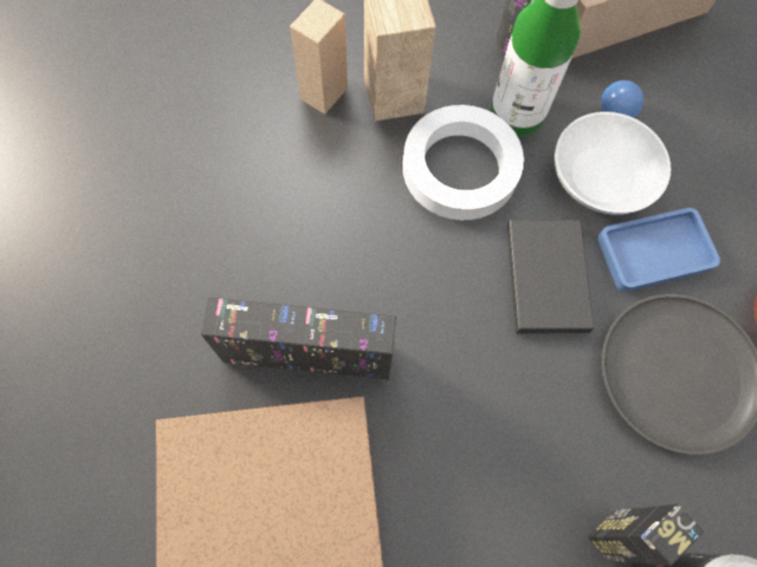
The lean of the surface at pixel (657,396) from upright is 90 degrees.
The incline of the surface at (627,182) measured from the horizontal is 0 degrees.
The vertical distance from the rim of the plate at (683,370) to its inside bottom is 0.4 inches.
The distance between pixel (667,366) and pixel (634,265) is 3.8 inches.
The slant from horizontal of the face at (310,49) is 90 degrees.
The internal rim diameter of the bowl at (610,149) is 4.1 inches.
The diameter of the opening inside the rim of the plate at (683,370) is 5.3 inches.
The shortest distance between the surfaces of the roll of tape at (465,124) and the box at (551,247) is 0.7 inches.
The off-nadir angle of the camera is 21 degrees.
